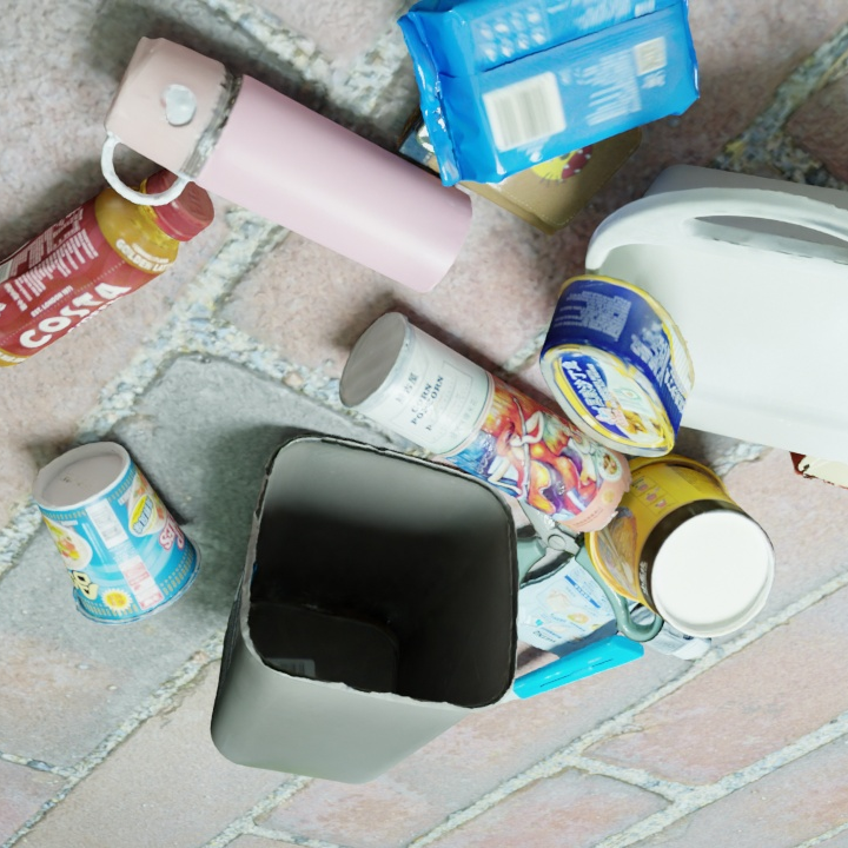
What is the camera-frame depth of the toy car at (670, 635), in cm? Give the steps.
Opposite edges: (629, 608), (709, 649)
Real size parallel to the image plane: about 8.1 cm
Size in pixels = sqrt((709 - 629)^2 + (649 - 608)^2) = 90 px
Focal length: about 1080 px
Distance = focal length * real size / size in pixels = 1080 * 8.1 / 90 = 97.2 cm
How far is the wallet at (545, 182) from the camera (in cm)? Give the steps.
Opposite edges: (399, 142), (626, 161)
Real size parallel to the image plane: about 13.0 cm
Size in pixels = sqrt((626 - 399)^2 + (161 - 142)^2) = 228 px
Distance = focal length * real size / size in pixels = 1080 * 13.0 / 228 = 61.6 cm
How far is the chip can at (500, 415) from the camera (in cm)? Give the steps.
Opposite edges: (352, 348), (615, 515)
Real size parallel to the image plane: about 21.7 cm
Size in pixels = sqrt((615 - 352)^2 + (515 - 348)^2) = 312 px
Distance = focal length * real size / size in pixels = 1080 * 21.7 / 312 = 75.1 cm
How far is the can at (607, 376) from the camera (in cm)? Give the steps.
Opposite edges: (617, 279), (617, 450)
Real size parallel to the image plane: about 10.3 cm
Size in pixels = 450 - 279 = 171 px
Distance = focal length * real size / size in pixels = 1080 * 10.3 / 171 = 65.1 cm
